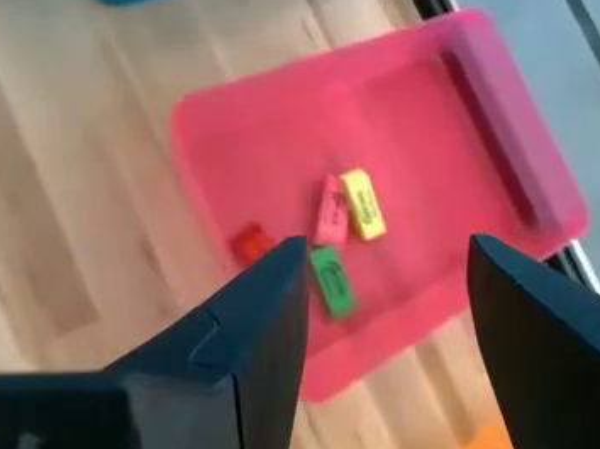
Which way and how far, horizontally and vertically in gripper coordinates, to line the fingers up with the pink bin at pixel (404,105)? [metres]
right: 0.037 m, down: 0.055 m
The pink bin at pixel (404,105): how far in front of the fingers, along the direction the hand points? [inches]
about 13.3 in
